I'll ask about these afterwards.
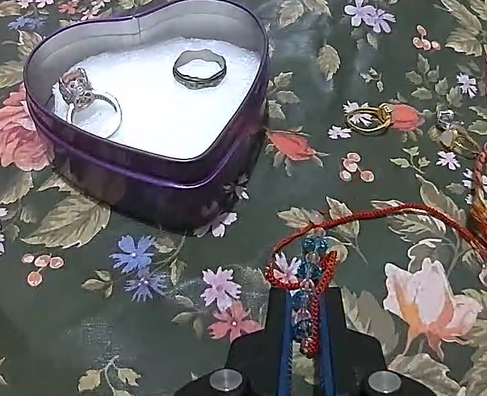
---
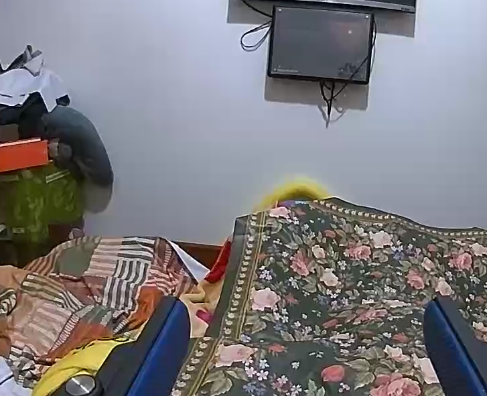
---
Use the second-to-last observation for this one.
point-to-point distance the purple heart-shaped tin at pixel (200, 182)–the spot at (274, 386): 3 inches
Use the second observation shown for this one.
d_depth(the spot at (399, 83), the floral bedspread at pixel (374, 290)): 30 inches
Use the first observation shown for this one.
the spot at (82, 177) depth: 6 inches
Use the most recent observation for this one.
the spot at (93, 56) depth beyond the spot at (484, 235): 30 inches
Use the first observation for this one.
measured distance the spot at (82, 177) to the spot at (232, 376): 4 inches
